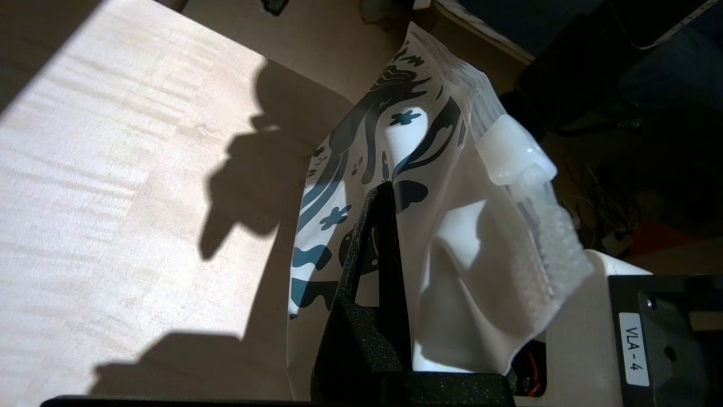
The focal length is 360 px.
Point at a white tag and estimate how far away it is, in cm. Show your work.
Position in the image: (631, 328)
Opposite edges: (629, 312), (638, 385)
Size in pixels = √((638 − 629)² + (385 − 312)²) = 74 px
Real size ≈ 4.0 cm
Distance from the camera = focal length × real size / size in pixels = 360 × 4.0 / 74 = 19.5 cm
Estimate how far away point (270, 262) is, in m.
0.231
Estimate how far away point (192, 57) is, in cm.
25.5
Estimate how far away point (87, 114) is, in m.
0.213
